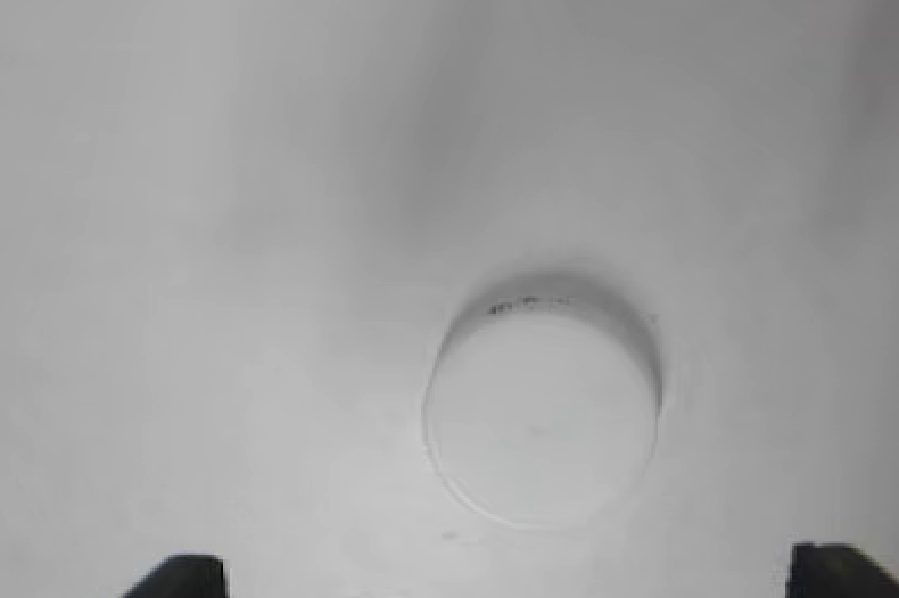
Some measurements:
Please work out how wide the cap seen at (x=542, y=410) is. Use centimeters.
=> 4 cm.
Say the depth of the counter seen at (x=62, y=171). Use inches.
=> 7 in.
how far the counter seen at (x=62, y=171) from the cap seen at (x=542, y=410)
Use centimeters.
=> 9 cm.
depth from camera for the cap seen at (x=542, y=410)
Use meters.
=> 0.20 m.
